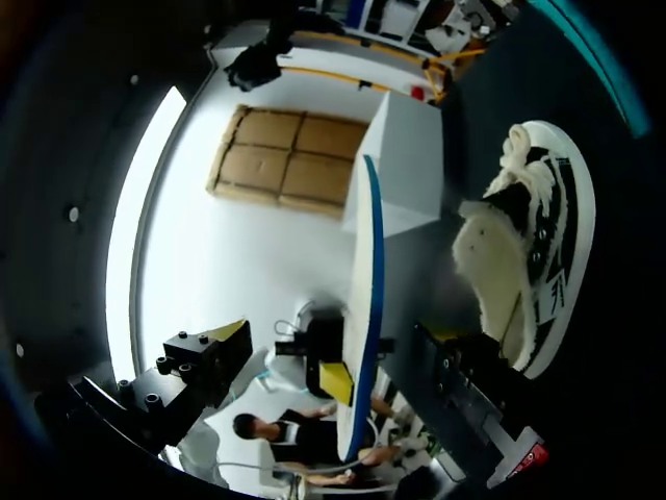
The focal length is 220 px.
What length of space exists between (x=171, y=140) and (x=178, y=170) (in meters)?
0.305

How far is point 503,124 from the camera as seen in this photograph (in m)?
0.213

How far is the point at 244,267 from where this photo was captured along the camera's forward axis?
152.2 centimetres

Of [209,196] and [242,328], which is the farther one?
[209,196]

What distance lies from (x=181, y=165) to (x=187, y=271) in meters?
0.956

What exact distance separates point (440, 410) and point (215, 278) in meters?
1.641

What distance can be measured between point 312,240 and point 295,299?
1.464ft

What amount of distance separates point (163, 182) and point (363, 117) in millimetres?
1889

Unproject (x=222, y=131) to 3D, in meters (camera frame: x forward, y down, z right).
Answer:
(1.595, -1.021, -0.980)

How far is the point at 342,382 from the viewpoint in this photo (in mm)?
135

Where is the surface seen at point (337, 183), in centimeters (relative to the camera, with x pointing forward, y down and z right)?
(148.3, -43.2, 3.9)

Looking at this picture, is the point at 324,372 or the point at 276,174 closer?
the point at 324,372

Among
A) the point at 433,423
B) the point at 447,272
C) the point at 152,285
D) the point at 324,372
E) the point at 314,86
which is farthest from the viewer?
the point at 314,86

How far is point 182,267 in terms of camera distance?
1.473 meters

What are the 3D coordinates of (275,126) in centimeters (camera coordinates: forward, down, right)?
(152.0, -94.8, -45.0)

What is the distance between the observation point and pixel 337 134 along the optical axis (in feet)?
4.987

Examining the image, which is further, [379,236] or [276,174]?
[276,174]

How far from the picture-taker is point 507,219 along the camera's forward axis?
98mm

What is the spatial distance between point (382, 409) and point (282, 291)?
1140mm

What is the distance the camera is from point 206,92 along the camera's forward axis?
5.365 ft

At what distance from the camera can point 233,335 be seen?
0.291 ft

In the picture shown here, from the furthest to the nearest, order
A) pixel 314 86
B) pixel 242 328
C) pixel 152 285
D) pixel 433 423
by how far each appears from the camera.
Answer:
pixel 314 86, pixel 152 285, pixel 433 423, pixel 242 328

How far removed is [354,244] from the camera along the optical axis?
1.600 m
